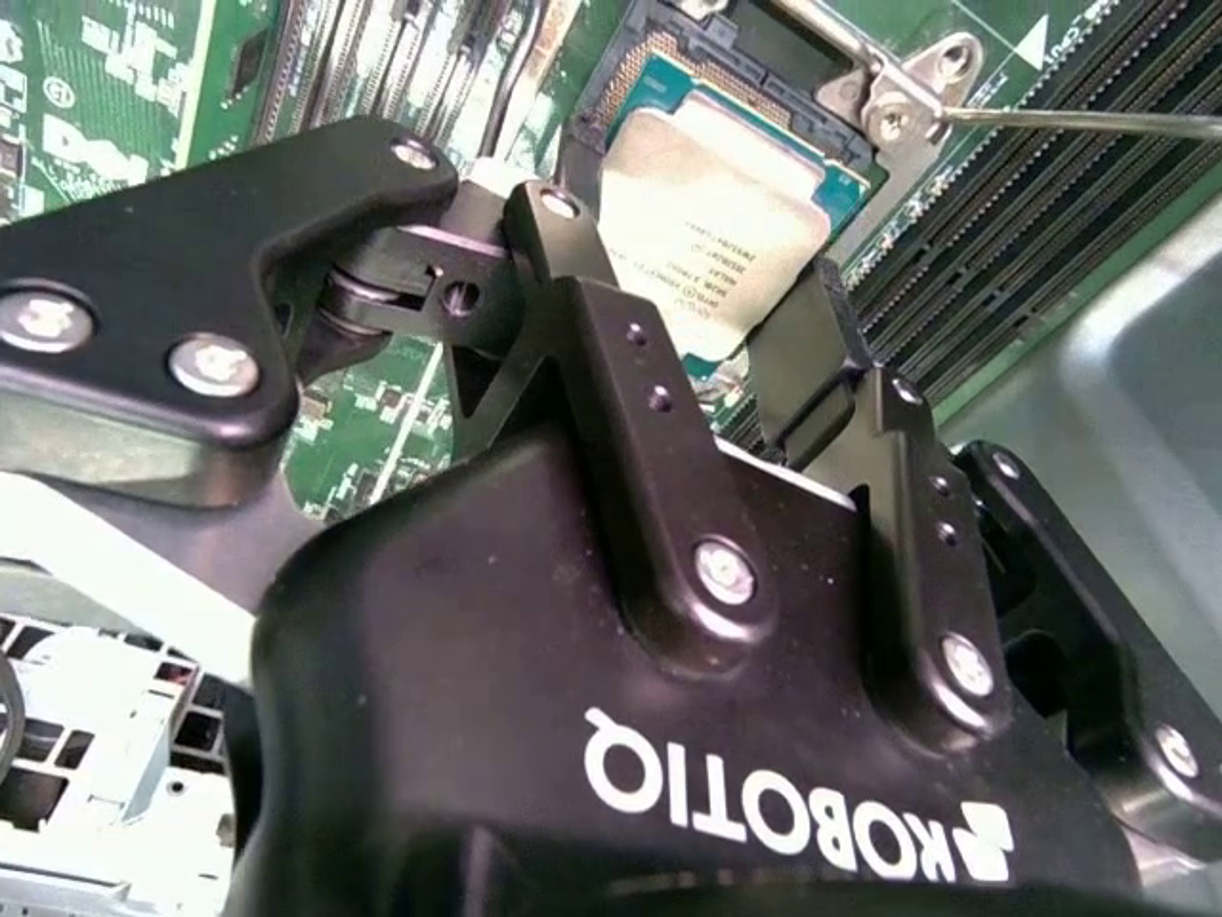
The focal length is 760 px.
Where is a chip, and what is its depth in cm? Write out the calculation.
Position in the image: (736, 191)
Endpoints: (604, 160), (791, 285)
Size in the image = sqrt((791 - 604)^2 + (285 - 160)^2) = 225 px
Actual size ≈ 4.0 cm
Distance from the camera = focal length * actual size / size in the image = 760 * 4.0 / 225 = 13.5 cm
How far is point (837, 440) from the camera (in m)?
0.11
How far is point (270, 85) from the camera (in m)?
0.13
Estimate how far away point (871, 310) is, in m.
0.17
